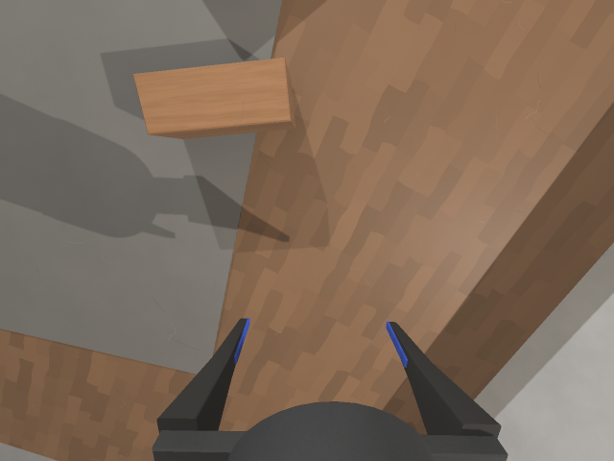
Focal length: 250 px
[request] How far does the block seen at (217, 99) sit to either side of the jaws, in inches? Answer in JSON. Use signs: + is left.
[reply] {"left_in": 2}
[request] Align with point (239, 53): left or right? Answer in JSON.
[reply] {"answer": "left"}
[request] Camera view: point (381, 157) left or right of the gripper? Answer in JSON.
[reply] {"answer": "right"}
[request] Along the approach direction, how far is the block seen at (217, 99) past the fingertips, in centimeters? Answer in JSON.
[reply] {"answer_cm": 3}
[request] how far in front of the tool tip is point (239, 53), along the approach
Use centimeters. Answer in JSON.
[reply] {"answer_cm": 7}
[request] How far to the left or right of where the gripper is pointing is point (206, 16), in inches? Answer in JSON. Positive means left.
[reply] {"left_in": 3}
